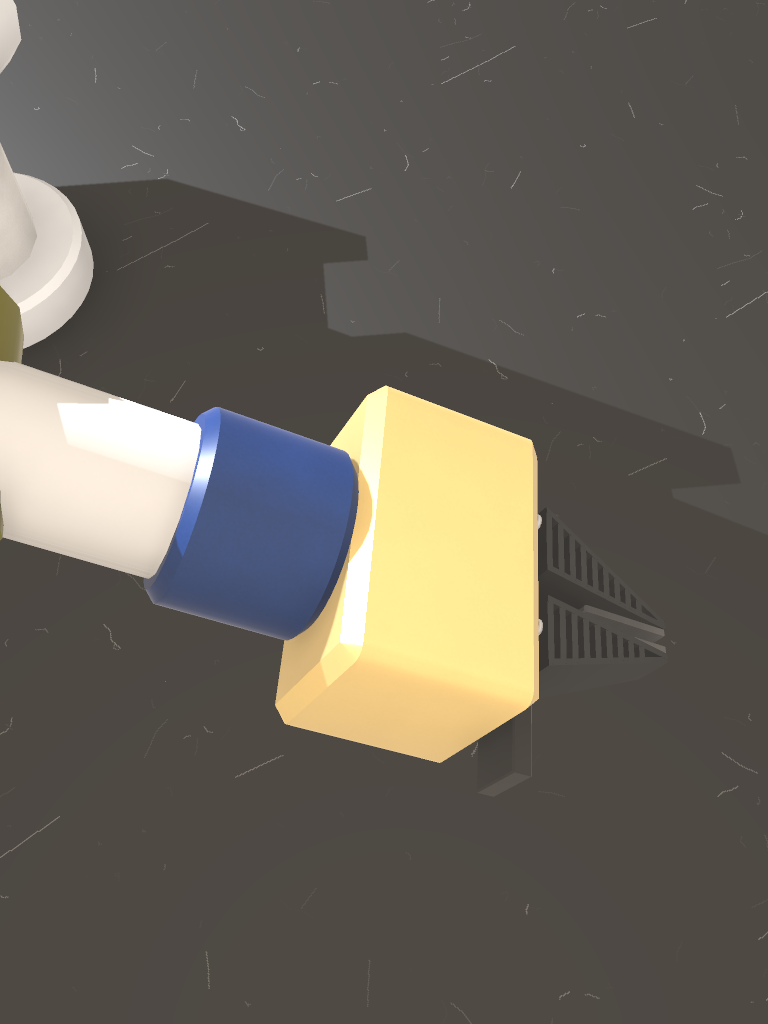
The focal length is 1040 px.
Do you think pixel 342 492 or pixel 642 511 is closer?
pixel 342 492

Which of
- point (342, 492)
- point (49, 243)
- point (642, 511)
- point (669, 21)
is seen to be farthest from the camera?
point (669, 21)

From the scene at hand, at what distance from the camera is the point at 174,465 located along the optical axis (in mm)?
253

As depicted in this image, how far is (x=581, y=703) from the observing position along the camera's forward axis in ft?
1.675

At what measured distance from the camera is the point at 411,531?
10.55 inches

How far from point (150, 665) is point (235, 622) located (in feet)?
0.883

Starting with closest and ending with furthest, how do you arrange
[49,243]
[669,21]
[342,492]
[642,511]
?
[342,492] < [642,511] < [49,243] < [669,21]

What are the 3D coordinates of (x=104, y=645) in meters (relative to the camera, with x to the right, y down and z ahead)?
(-0.142, 0.068, 0.528)

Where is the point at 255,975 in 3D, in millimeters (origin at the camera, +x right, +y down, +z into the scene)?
(-56, 203, 454)

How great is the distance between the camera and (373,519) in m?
0.265

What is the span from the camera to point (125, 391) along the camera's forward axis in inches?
23.67

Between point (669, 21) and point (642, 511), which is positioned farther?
point (669, 21)

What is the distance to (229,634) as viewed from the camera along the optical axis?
530 millimetres

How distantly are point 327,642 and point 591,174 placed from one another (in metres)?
0.513

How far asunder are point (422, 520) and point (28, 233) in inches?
16.72

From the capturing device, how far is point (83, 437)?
24.6cm

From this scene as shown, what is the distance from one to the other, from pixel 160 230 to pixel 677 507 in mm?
361

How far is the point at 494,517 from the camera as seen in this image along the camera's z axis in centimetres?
28.3

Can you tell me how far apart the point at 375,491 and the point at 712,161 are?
517 millimetres

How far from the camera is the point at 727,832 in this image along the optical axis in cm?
48.1

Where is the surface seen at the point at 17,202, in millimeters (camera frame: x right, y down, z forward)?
(-205, -173, 581)

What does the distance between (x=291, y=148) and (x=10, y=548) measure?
32.6cm

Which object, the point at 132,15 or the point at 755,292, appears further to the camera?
the point at 132,15
